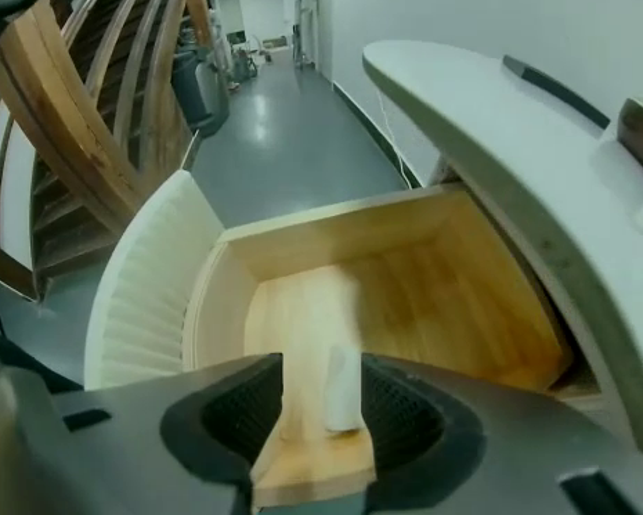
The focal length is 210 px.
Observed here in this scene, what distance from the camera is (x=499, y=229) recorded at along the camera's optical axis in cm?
16.6

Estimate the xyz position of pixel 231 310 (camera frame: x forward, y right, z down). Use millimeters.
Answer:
(212, -97, 58)

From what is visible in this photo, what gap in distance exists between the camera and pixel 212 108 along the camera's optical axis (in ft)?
4.446

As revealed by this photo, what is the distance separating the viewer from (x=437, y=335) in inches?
8.71

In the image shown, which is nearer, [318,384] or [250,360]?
[250,360]

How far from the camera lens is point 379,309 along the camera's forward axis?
24.5 cm

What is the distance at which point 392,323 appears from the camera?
23.5 cm

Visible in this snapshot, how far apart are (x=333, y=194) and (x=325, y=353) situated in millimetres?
973

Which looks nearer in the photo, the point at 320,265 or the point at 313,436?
the point at 313,436

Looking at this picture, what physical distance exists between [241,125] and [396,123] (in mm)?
1273

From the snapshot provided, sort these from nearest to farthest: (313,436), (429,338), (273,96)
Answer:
(313,436) < (429,338) < (273,96)

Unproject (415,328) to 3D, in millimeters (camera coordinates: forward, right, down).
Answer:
(229, 111, 85)

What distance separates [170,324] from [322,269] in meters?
0.189

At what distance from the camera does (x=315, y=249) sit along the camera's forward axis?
0.785ft

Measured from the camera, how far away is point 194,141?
1.298 metres

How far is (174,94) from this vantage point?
1.039 metres

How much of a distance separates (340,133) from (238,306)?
1.554m

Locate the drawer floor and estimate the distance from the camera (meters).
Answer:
(432, 305), 0.241 meters
